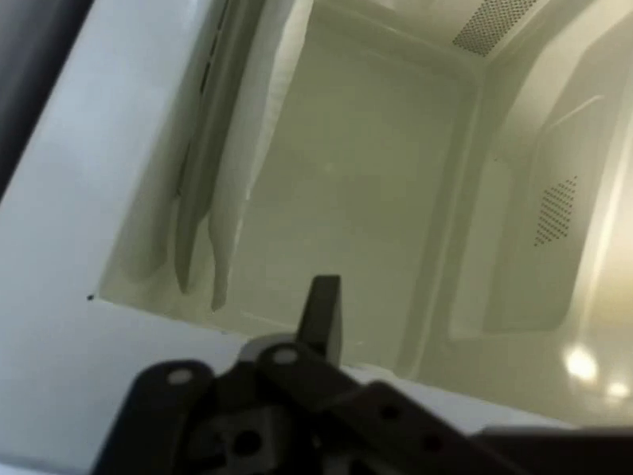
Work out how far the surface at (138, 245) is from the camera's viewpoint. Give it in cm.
18.7
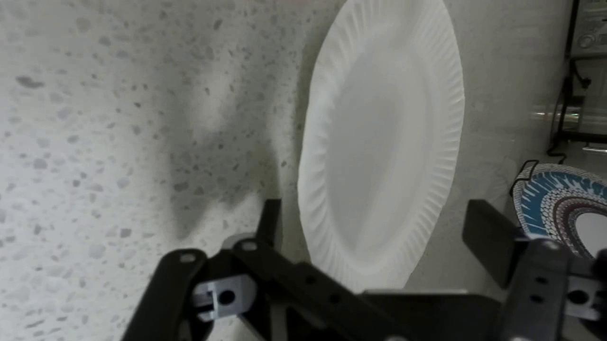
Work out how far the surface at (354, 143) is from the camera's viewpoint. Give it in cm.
20.7
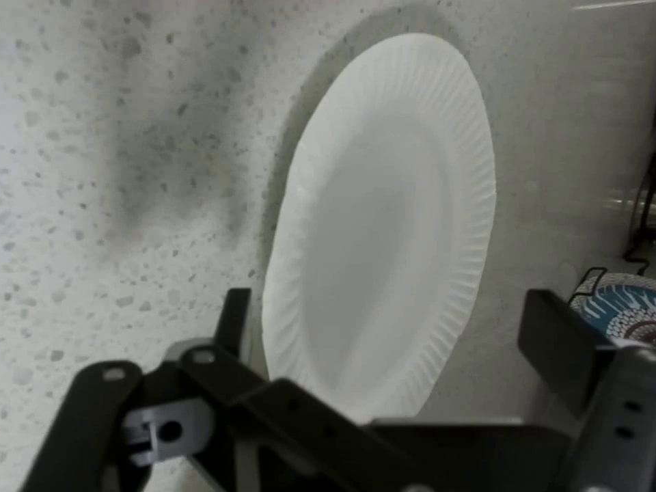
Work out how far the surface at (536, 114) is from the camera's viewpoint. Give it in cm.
43.5
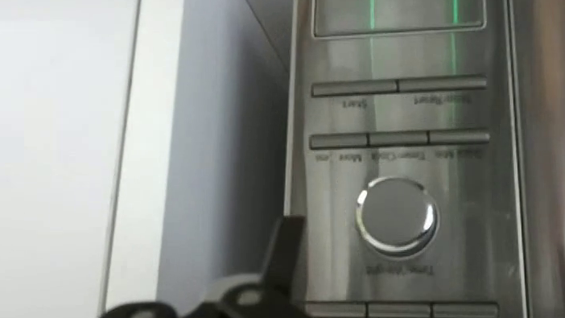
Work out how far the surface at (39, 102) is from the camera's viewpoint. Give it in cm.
24.7
